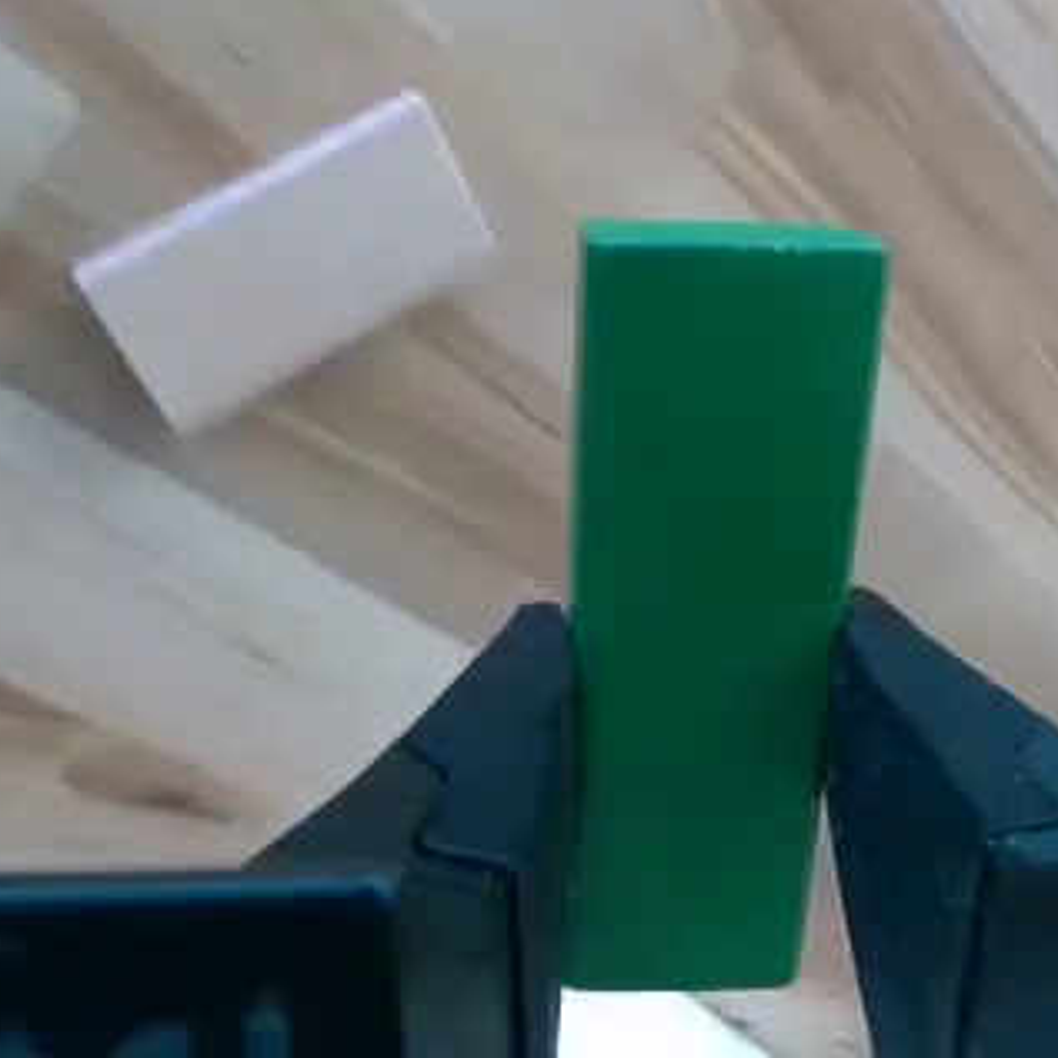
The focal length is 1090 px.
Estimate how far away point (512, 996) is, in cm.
6.5
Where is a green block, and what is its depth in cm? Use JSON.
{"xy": [729, 328], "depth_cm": 8.5}
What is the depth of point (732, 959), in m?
0.101
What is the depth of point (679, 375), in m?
0.086
